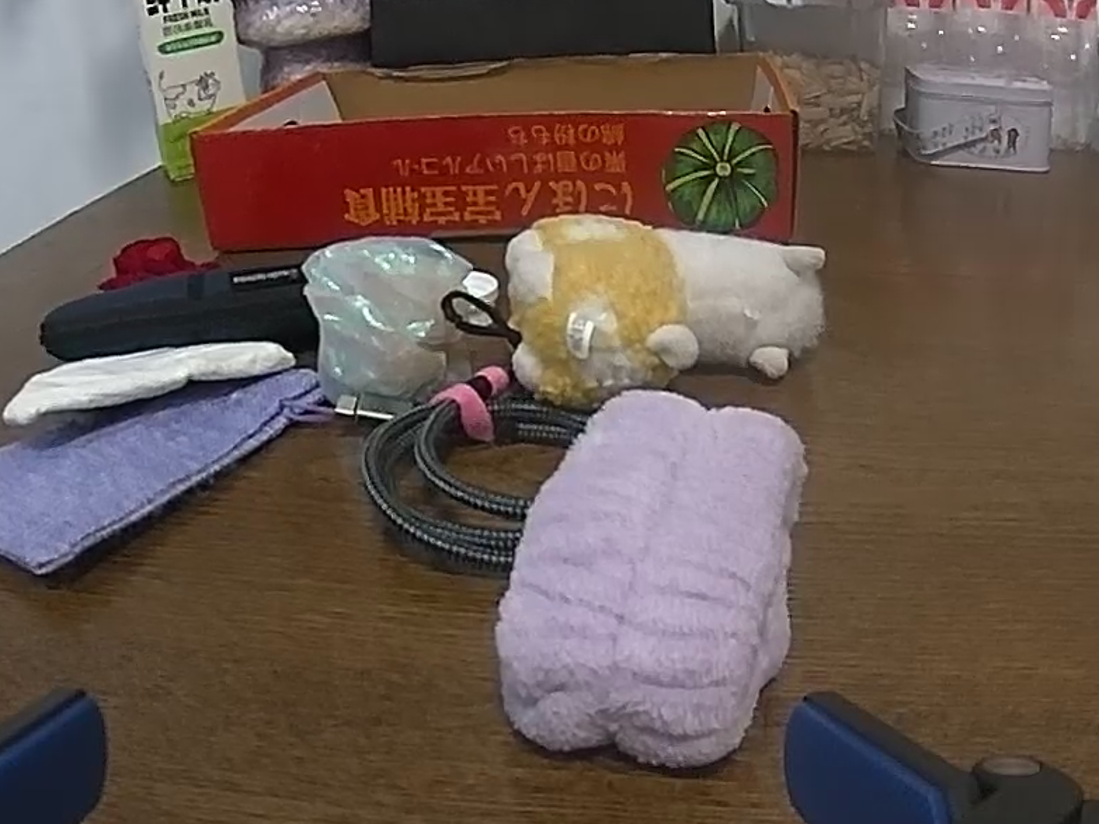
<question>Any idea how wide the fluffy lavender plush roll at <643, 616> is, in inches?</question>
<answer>2.3</answer>
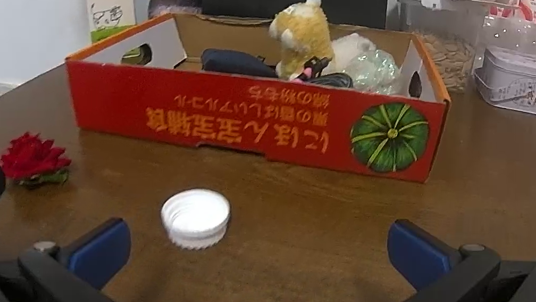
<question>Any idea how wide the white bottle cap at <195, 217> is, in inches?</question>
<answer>1.6</answer>
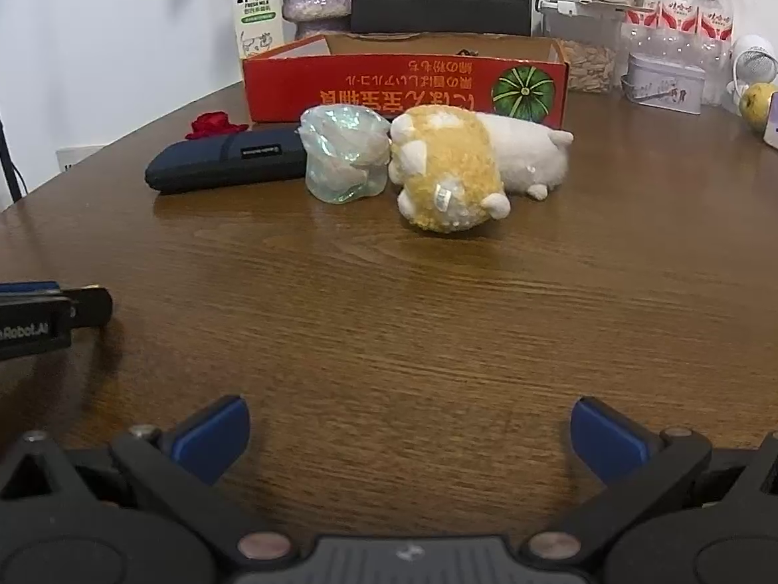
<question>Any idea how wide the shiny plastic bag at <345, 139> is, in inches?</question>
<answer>2.1</answer>
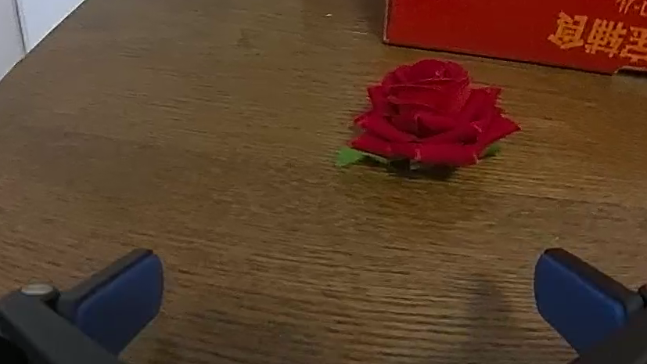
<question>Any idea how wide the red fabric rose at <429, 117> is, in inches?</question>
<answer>2.2</answer>
